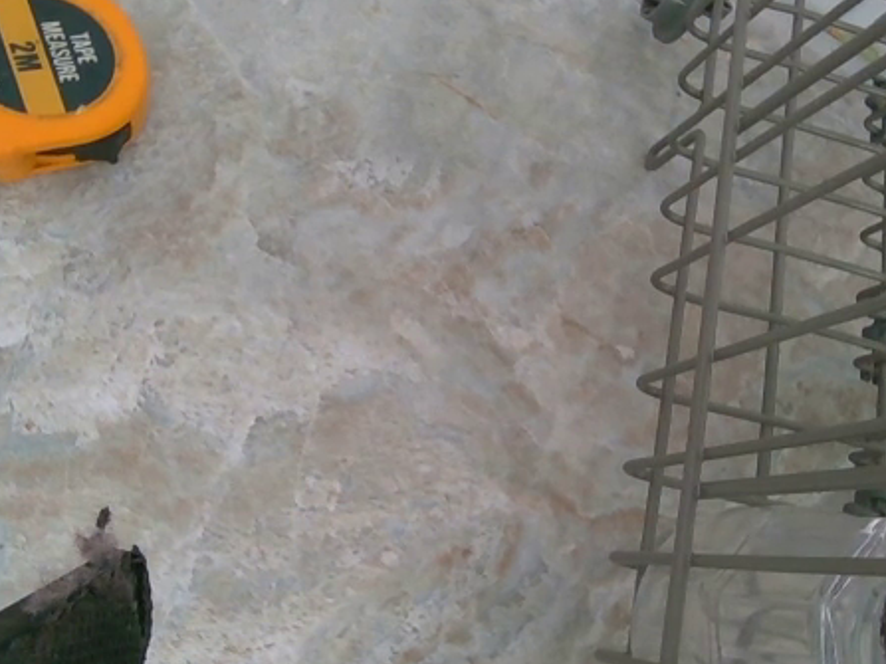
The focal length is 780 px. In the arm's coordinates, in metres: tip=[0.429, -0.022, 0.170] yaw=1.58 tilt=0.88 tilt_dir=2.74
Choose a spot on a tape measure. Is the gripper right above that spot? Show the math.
Tape measure: pixel (32, 54)
Going straight down, the gripper lands at: (286, 580)
Error right in the picture ≈ -0.090 m
Error up in the picture ≈ 0.148 m
Picture right, in the arm's axes = (cos(yaw), sin(yaw)) = (cos(1.58), sin(1.58)) = (-0.009, 1.000)
Picture up, in the arm's axes = (-sin(yaw), cos(yaw)) = (-1.000, -0.009)
Move = error right * picture right + error up * picture up = -0.090 * (-0.009, 1.000) + 0.148 * (-1.000, -0.009) = (-0.147, -0.091) m
Target = tip + move = (0.429, -0.022) + (-0.147, -0.091) = (0.282, -0.113) m
Distance to move = sqrt((-0.147)^2 + (-0.091)^2) = 0.173 m
Lined up (within 0.02 m)? 0.173 >= 0.02, so no
